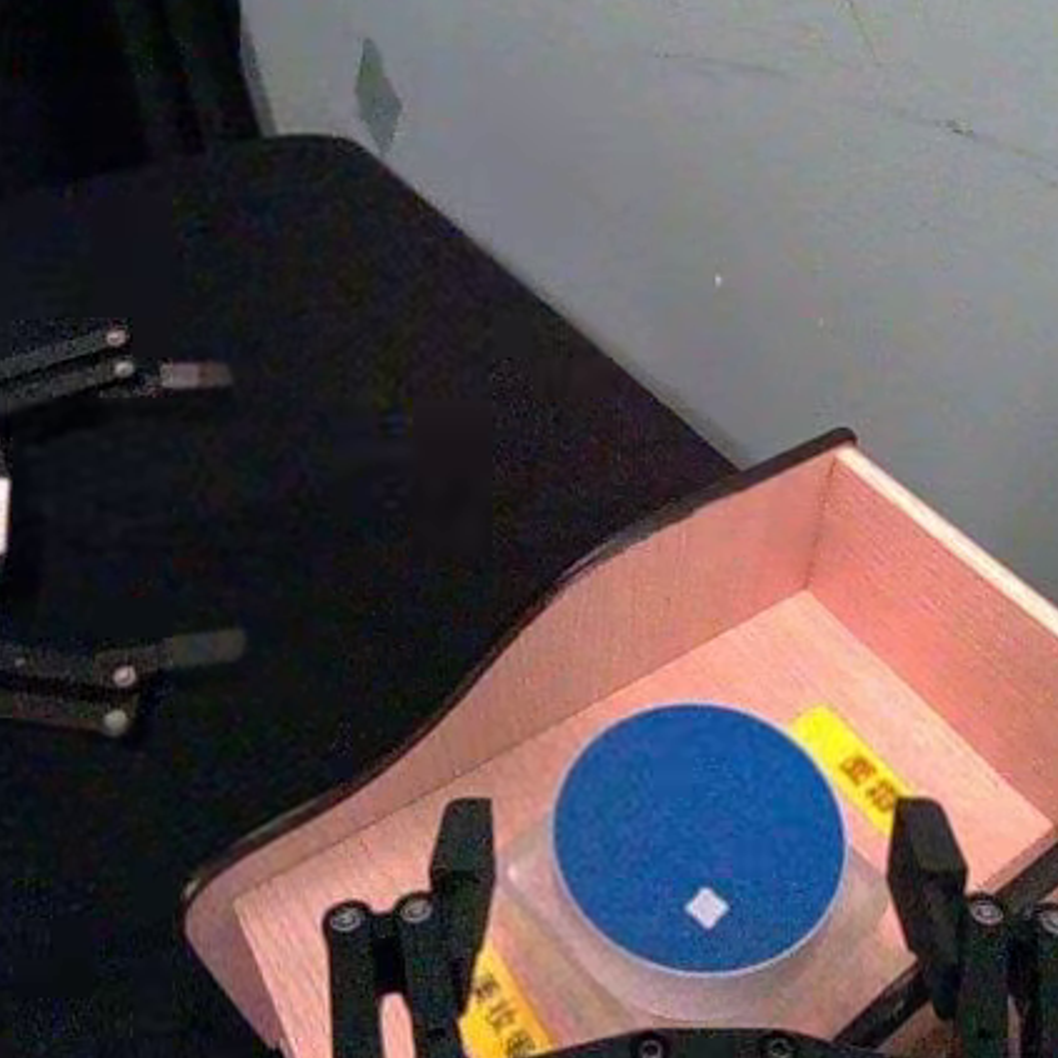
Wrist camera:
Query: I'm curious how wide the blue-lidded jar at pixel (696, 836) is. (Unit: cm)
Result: I'd put it at 4.9 cm.
